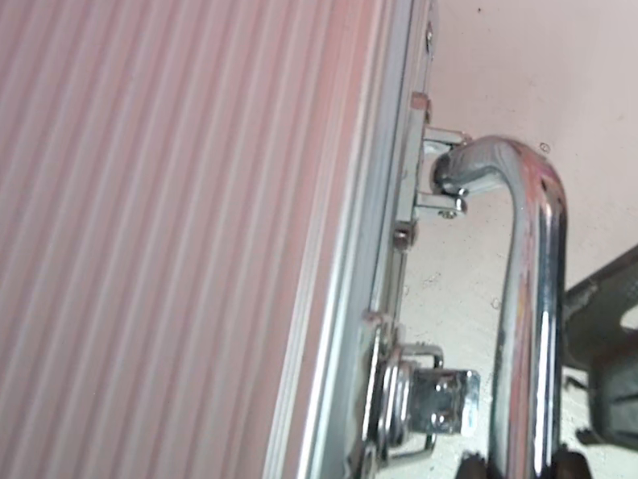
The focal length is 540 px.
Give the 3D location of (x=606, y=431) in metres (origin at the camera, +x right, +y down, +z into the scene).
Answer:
(0.054, 0.035, 0.096)

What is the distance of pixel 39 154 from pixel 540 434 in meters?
0.089

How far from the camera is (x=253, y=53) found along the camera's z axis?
99mm

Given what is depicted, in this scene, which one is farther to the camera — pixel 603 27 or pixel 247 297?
pixel 603 27

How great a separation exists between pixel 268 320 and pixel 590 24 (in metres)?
0.258

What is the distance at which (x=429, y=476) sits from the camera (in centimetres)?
21.7

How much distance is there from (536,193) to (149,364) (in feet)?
0.207

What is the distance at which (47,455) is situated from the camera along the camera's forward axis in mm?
96

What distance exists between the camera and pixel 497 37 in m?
0.251

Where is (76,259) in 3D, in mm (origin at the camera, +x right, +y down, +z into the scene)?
(-34, 2, 100)

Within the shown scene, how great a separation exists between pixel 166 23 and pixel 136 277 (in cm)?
4.1

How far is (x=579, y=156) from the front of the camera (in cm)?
24.7

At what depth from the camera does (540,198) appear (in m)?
0.081

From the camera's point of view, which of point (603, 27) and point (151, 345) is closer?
point (151, 345)

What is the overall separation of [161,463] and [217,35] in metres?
0.063

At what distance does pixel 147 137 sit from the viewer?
10.1 centimetres

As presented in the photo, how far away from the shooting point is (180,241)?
0.315 feet

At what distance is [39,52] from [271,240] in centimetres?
5.1

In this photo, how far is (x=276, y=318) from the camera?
3.52 inches

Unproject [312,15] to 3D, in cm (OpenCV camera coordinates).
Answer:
(-0.1, -3.7, 9.9)
